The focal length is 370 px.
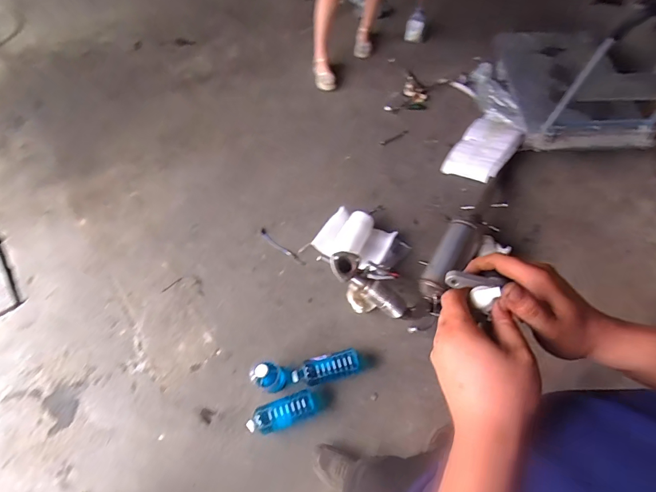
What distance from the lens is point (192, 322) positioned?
1462 millimetres

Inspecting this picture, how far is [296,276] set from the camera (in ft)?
5.023

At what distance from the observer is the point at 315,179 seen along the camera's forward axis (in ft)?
5.741

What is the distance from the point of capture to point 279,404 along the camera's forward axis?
1267 millimetres

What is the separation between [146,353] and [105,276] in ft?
1.359

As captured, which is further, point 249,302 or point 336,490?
point 249,302

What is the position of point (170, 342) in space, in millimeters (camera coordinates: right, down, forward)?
(-610, 375, 1445)

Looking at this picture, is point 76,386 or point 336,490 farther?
point 76,386

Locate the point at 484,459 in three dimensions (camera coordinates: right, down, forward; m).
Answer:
(0.127, 0.173, 0.302)

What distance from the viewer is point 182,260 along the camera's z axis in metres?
1.550

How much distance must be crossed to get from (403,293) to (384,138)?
34.43 inches

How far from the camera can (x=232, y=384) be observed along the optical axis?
1.381 meters

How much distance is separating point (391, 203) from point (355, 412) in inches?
35.38

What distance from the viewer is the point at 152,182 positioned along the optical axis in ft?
6.072

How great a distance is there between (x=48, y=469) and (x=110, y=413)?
23.5 centimetres

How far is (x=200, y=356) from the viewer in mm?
1422

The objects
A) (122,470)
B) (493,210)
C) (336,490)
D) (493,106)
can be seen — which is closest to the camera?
(336,490)

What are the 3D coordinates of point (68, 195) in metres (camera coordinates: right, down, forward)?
(-1.345, -0.260, 1.938)

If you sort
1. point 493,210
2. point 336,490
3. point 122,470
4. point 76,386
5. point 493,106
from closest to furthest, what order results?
1. point 336,490
2. point 122,470
3. point 76,386
4. point 493,210
5. point 493,106

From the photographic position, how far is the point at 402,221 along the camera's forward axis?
168.4 cm

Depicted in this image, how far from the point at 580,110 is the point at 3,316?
283.2 centimetres
